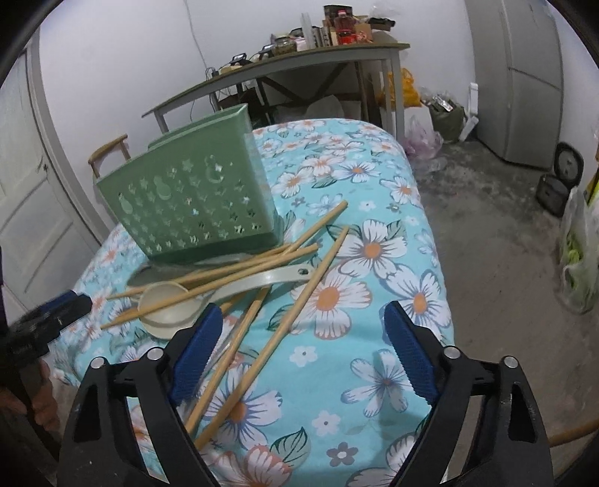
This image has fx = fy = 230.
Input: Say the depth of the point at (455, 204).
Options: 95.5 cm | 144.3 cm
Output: 95.5 cm
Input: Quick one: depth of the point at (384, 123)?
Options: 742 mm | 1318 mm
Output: 1318 mm
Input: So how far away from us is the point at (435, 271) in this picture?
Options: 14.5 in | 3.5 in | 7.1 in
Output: 7.1 in
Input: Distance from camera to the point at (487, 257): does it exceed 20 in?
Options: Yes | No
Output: Yes
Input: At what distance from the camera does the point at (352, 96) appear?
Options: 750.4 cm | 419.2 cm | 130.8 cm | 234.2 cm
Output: 130.8 cm
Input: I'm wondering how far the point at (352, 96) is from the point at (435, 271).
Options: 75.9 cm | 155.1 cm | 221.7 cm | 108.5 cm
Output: 155.1 cm
